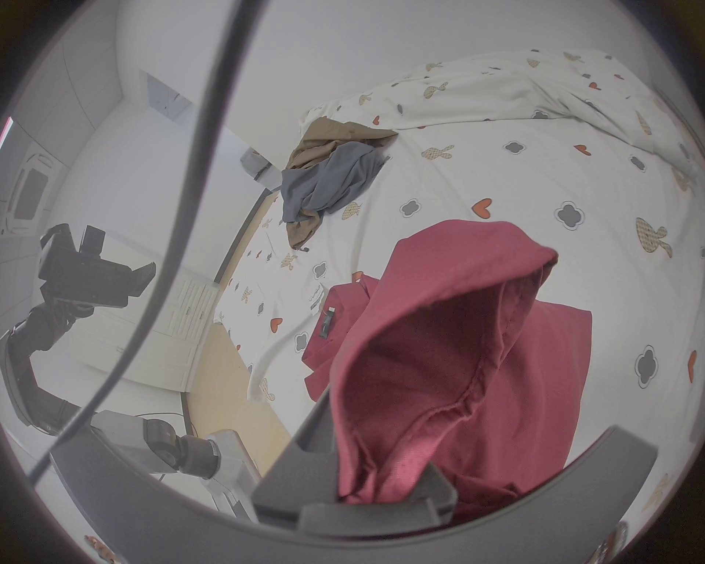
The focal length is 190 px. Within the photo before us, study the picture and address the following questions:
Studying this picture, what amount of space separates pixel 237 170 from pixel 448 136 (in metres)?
3.32

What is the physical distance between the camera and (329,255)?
1.505ft

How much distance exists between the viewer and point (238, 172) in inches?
100.05

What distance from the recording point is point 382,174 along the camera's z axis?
0.46 m

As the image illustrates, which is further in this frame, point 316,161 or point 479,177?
point 316,161

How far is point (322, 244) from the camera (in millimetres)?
497

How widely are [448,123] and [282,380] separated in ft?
2.60

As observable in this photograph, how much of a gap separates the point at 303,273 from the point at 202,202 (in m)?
2.94

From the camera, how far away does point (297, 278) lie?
50.4 centimetres

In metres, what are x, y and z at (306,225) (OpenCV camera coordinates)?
(-0.142, -0.178, 0.575)

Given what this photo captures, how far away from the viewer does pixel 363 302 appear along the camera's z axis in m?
0.30

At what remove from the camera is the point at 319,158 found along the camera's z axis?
1.587 feet

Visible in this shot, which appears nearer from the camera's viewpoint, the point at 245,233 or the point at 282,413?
the point at 282,413

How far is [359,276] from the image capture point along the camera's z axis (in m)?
0.38

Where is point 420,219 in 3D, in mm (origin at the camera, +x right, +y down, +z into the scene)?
(130, -119, 338)

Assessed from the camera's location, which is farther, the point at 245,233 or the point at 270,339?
the point at 245,233

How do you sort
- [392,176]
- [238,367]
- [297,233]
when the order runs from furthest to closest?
[238,367]
[297,233]
[392,176]

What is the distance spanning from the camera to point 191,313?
6.575ft

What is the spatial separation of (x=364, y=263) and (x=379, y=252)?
0.04 m

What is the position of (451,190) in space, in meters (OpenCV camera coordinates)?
(0.191, -0.175, 0.317)

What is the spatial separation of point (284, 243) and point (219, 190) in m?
2.79

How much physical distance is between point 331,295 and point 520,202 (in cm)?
37.0

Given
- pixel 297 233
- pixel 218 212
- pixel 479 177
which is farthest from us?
pixel 218 212
